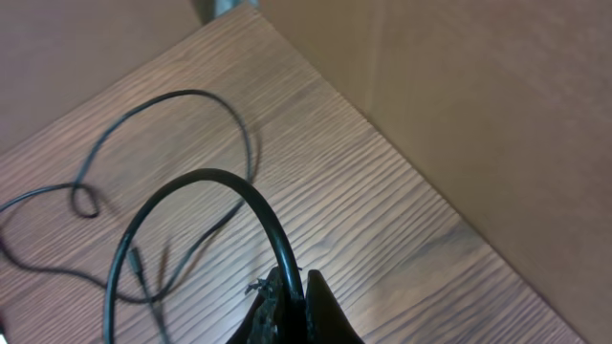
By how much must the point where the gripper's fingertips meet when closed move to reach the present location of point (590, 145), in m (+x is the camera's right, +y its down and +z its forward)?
(0.131, -0.046, 0.046)

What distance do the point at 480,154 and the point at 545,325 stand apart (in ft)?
0.531

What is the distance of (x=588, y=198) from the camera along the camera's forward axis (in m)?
0.159

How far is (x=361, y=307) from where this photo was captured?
270 millimetres

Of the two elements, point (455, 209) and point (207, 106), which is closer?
point (455, 209)

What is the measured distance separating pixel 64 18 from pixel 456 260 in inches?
17.43

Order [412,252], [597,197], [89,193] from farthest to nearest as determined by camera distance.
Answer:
[89,193] → [412,252] → [597,197]

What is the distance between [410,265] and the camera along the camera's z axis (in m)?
0.278

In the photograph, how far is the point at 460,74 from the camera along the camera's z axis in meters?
0.181

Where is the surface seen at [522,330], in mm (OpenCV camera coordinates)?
(179, 131, 251)

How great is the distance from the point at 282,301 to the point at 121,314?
29.5 cm

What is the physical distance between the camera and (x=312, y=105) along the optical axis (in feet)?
1.136

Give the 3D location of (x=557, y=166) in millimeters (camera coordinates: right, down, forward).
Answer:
(135, -2, 163)

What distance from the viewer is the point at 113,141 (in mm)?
358

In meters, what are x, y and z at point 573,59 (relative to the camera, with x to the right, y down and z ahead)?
(0.111, -0.045, 0.126)

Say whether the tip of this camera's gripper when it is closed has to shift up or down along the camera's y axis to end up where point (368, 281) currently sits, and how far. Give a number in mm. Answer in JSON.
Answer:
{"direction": "down", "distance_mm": 65}

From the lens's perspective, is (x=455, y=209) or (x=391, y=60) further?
(x=455, y=209)

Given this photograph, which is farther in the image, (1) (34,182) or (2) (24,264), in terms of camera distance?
(1) (34,182)

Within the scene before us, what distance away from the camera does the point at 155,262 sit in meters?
0.304

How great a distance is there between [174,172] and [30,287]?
179 millimetres

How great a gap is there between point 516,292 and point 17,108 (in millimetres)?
534

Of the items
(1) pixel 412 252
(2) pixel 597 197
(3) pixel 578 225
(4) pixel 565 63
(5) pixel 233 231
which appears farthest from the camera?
(5) pixel 233 231

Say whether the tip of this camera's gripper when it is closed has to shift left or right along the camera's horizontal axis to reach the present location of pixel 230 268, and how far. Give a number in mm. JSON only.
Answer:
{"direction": "left", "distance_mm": 69}

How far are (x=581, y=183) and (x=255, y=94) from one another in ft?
0.979

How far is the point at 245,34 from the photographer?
39.3 cm

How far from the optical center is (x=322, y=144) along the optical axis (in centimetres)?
32.8

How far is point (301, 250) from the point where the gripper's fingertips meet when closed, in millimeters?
202
